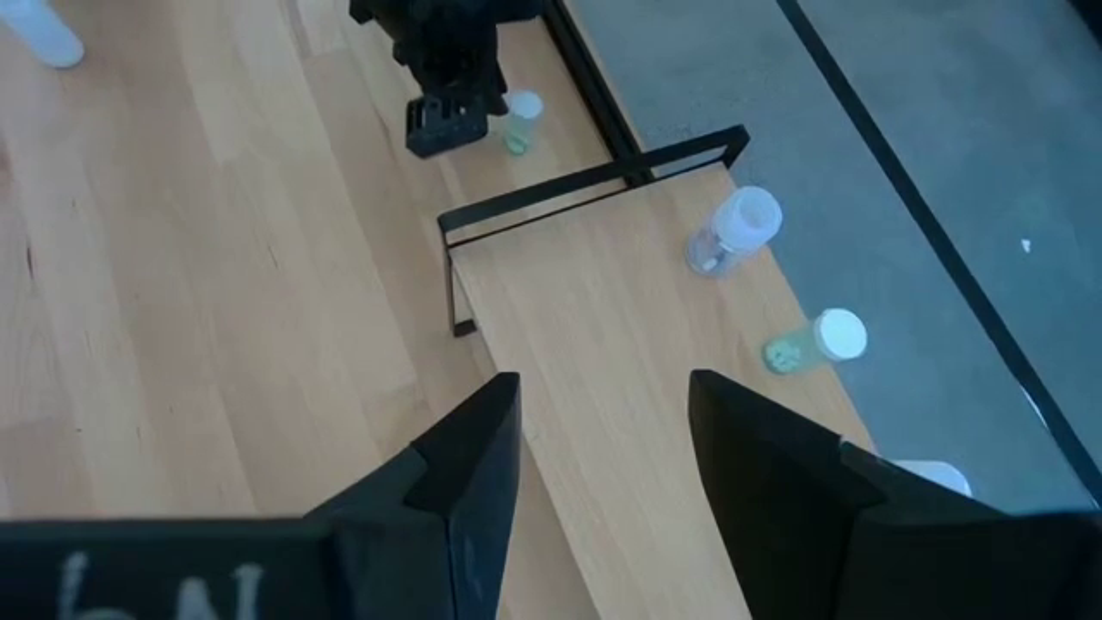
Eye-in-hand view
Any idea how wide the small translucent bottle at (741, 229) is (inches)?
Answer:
A gripper closing on the small translucent bottle at (741, 229) needs an opening of about 1.2 inches.
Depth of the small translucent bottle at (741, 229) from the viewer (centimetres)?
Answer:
From the lens, the small translucent bottle at (741, 229) is about 30.1 centimetres away.
